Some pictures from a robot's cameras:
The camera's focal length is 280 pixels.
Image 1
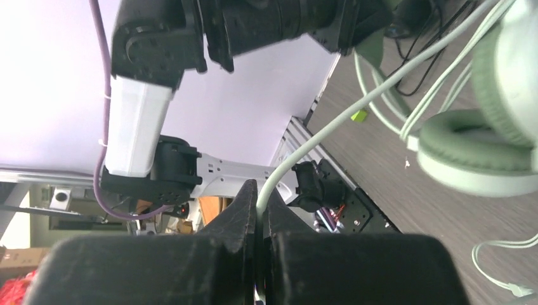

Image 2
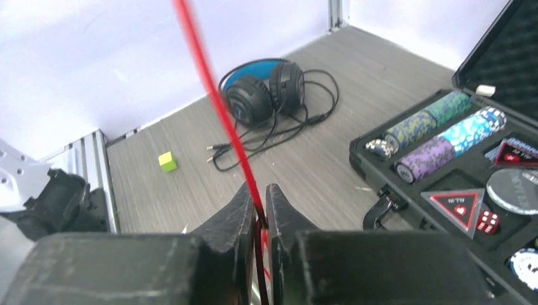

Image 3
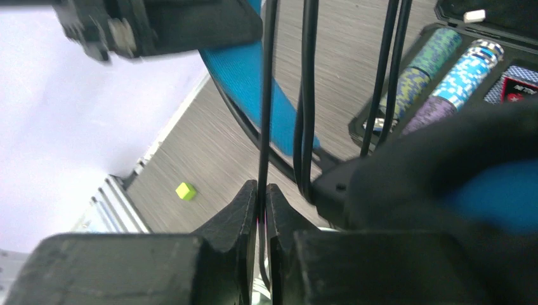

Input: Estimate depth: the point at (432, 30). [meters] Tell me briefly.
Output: The depth of the point at (432, 30) is 0.397 m.
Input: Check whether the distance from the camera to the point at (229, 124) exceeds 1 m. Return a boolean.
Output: false
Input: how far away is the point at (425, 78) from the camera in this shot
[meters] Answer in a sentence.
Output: Along the camera's viewing axis, the point at (425, 78) is 0.375 m out.
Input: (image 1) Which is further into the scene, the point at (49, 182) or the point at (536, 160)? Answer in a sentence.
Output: Seen from the camera, of the point at (49, 182) and the point at (536, 160) the further one is the point at (49, 182).
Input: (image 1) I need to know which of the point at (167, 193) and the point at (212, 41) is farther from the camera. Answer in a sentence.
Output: Of the point at (167, 193) and the point at (212, 41), the more remote from the camera is the point at (167, 193).
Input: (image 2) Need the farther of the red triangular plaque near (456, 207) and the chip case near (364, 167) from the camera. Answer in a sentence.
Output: Of the red triangular plaque near (456, 207) and the chip case near (364, 167), the one sitting further away is the chip case.
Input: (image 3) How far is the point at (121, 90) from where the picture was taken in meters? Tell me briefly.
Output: The scene depth at the point at (121, 90) is 0.618 m.
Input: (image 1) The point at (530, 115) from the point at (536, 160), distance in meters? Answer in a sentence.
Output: The direct distance between the point at (530, 115) and the point at (536, 160) works out to 0.035 m.
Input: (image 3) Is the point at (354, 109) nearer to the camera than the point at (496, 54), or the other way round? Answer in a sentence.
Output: Looking at the point at (496, 54) and the point at (354, 109), the camera sits closer to the point at (496, 54).
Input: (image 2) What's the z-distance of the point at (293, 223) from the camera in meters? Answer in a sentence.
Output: Seen from the camera, the point at (293, 223) lies at a depth of 0.088 m.
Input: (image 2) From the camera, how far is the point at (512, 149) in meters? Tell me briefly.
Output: The scene depth at the point at (512, 149) is 0.356 m.
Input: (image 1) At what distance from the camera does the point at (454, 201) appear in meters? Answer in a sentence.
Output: The point at (454, 201) lies at roughly 0.410 m from the camera.
